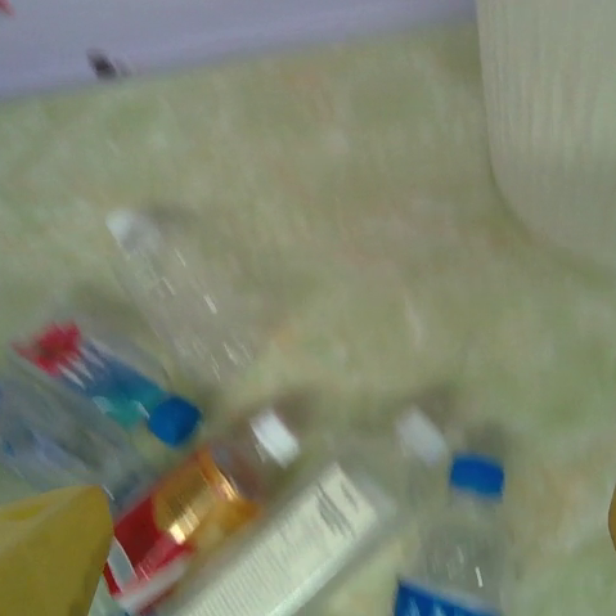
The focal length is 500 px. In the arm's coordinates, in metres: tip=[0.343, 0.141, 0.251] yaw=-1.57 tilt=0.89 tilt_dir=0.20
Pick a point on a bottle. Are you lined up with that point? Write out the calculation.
Bottle: at (224, 485)
Spot straight below the gripper: (456, 526)
Offset right in the image ≈ -0.123 m
Offset up in the image ≈ 0.023 m
Image right, in the arm's axes = (cos(yaw), sin(yaw)) = (cos(-1.57), sin(-1.57)) = (0.001, -1.000)
Image up, in the arm's axes = (-sin(yaw), cos(yaw)) = (1.000, 0.001)
Move = offset right · image right + offset up · image up = -0.123 · (0.001, -1.000) + 0.023 · (1.000, 0.001) = (0.023, 0.123) m
New position = tip + move = (0.343, 0.141) + (0.023, 0.123) = (0.366, 0.264) m
Distance to move = √(0.023² + 0.123²) = 0.125 m
Lined up (within 0.02 m)? 0.125 ≥ 0.02, so no
